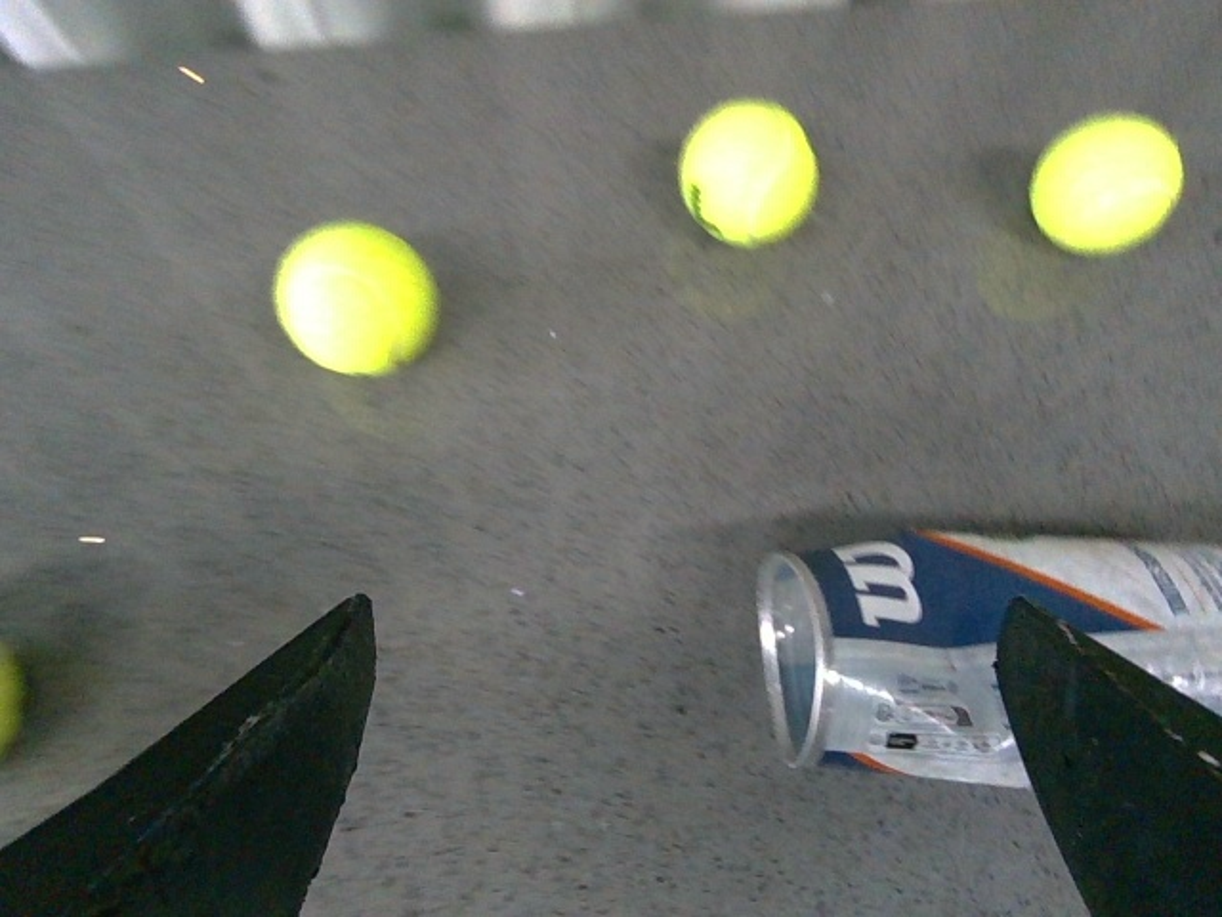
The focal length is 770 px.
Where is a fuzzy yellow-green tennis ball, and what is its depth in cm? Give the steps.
Position in the image: (749, 167)
Edge pixels: (719, 107), (776, 239)
Size in the image = sqrt((776 - 719)^2 + (239 - 107)^2) = 144 px
Real size: about 6.9 cm
Depth = focal length * real size / size in the image = 770 * 6.9 / 144 = 36.9 cm
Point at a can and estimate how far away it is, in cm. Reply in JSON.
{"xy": [881, 631], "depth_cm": 24.4}
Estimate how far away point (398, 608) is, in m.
0.318
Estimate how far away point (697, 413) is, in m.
0.364
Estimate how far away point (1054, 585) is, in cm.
25.6
